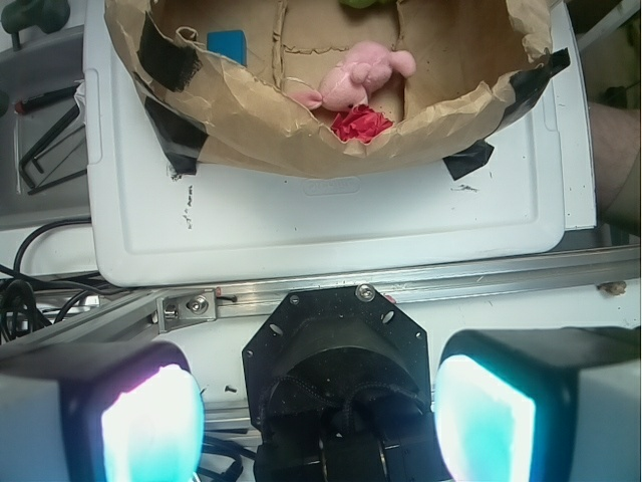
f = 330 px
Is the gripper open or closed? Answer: Open
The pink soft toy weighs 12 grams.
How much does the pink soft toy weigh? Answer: 12 grams
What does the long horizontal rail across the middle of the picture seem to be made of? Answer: Metal
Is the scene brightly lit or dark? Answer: Bright
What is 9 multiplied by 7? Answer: 63
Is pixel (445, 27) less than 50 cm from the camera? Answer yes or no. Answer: yes
